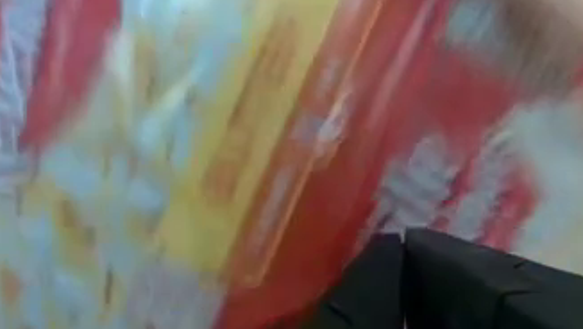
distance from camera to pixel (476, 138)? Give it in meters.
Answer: 0.139 m
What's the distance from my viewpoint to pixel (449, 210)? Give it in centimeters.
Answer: 13.7 cm
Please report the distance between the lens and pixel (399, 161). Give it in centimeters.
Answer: 13.6 cm
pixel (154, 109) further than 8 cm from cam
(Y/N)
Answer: Y
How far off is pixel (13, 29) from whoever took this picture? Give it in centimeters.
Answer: 13.2 cm
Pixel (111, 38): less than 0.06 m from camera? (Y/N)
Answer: N
